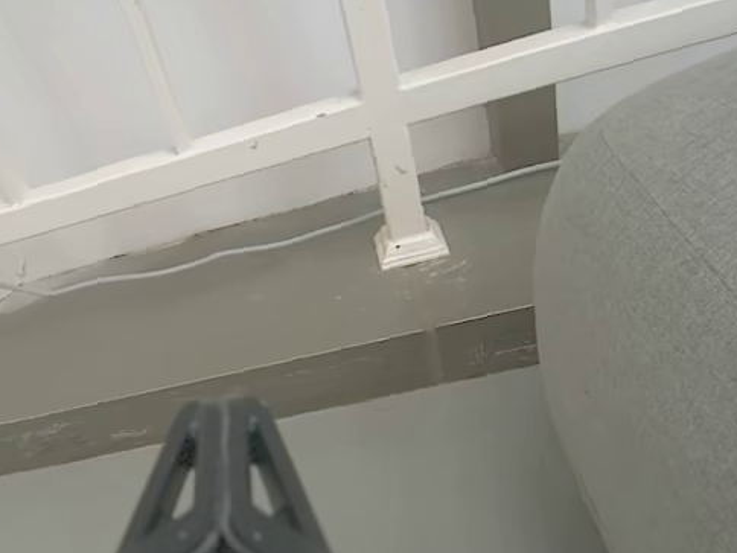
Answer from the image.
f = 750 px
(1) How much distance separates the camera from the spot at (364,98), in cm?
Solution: 76.6 centimetres
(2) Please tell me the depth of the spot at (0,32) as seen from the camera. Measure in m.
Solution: 0.891 metres
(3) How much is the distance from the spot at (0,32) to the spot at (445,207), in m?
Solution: 0.589 metres
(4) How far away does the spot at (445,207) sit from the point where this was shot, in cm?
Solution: 94.3 centimetres
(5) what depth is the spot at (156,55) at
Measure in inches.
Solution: 28.5 inches
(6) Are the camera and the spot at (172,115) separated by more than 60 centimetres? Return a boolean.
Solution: true
